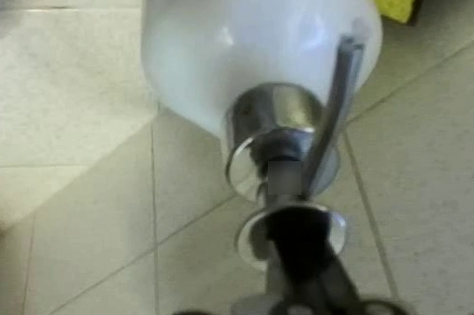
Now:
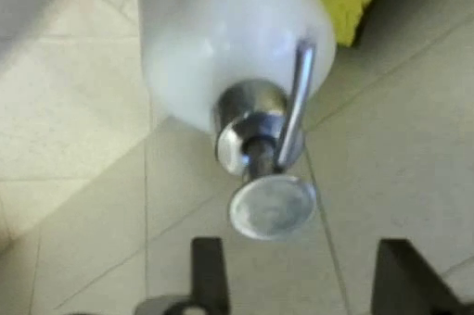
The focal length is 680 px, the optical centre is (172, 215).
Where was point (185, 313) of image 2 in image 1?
on the gripper
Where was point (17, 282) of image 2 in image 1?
[7, 278]
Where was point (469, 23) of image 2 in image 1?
out of view
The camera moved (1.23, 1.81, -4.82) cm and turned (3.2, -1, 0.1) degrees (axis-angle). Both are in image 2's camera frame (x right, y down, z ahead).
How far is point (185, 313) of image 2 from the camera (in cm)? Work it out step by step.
Match in image 1: it moves with the camera, so can't triangulate
Depth by eye ≈ 12.6 cm
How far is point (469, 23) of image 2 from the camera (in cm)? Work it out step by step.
Match in image 1: out of view, so can't triangulate
Depth by eye ≈ 28.6 cm
